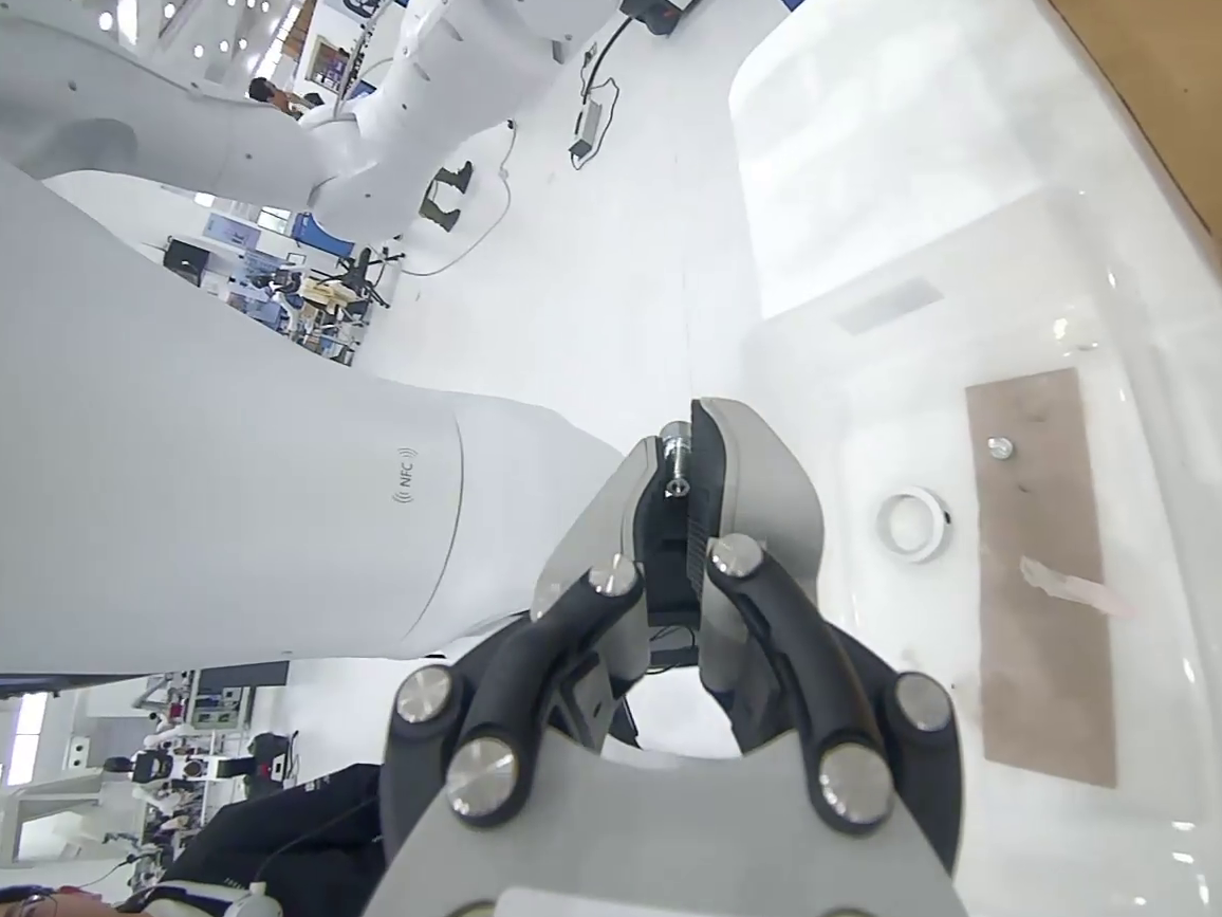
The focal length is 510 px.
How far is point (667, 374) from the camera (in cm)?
165.4
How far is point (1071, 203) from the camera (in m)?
0.30
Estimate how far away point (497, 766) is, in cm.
5.8
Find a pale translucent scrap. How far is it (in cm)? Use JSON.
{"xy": [1070, 590], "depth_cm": 26.1}
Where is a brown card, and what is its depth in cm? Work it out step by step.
Location: (1043, 641)
Edges: (1033, 374), (1052, 775)
Apparent size = √((1052 - 1033)² + (775 - 374)²) = 401 px
Actual size ≈ 21.6 cm
Depth = focal length · actual size / apparent size = 510 · 21.6 / 401 = 27.5 cm
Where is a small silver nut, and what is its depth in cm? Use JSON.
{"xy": [999, 447], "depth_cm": 30.0}
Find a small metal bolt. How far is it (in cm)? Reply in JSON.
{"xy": [673, 447], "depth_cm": 12.6}
